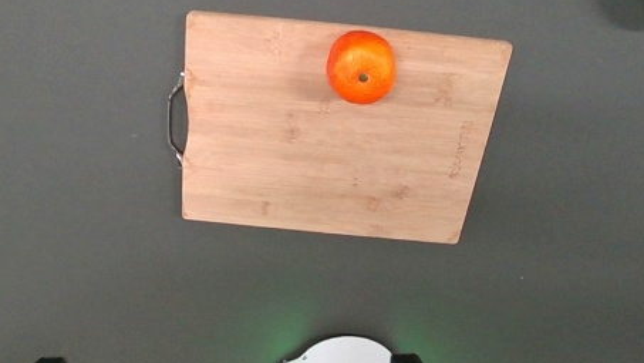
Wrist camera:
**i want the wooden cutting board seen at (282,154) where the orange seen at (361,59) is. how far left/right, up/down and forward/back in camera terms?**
Right: 0.070 m, up: 0.083 m and back: 0.107 m

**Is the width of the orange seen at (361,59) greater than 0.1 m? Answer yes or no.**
No

